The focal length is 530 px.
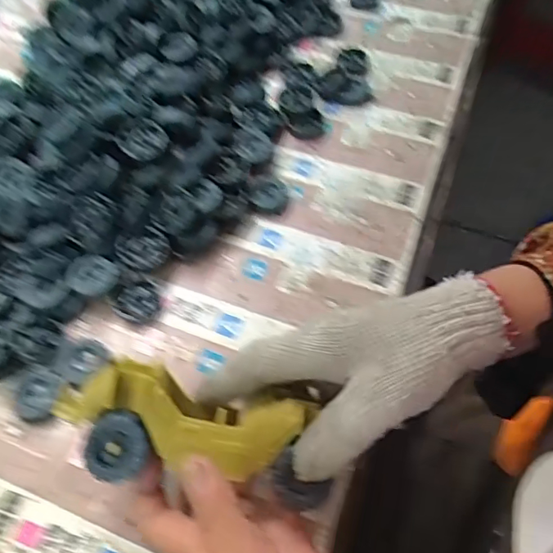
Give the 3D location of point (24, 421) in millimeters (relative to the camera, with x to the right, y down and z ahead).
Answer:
(-189, 109, 399)

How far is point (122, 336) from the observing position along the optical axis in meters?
0.442

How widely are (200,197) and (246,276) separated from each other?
3.24 inches

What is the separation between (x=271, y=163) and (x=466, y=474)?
1.083 feet

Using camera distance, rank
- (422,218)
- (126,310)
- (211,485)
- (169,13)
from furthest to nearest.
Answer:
(169,13)
(422,218)
(126,310)
(211,485)

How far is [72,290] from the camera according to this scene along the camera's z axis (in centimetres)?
43.7

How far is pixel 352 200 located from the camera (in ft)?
1.685

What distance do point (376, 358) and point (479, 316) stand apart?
0.067 metres

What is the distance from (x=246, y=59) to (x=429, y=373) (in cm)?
42.2

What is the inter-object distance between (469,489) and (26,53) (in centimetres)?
65.6

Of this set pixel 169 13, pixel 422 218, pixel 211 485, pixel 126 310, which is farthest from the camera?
pixel 169 13

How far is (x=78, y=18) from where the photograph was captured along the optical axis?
559 millimetres

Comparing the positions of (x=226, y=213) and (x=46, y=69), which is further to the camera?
(x=46, y=69)

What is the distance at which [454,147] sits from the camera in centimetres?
56.0

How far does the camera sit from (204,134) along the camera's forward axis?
0.502 metres

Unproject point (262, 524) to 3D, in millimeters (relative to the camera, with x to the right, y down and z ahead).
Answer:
(-9, 148, 325)

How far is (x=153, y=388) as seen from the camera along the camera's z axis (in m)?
0.316

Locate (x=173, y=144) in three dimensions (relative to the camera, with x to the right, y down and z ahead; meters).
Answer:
(-0.097, -0.125, 0.495)

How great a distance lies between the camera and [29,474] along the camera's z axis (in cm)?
38.4

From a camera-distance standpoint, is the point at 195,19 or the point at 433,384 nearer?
the point at 433,384

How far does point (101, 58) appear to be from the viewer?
0.549 m

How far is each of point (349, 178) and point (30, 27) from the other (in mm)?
452

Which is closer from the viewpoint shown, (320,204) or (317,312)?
(317,312)
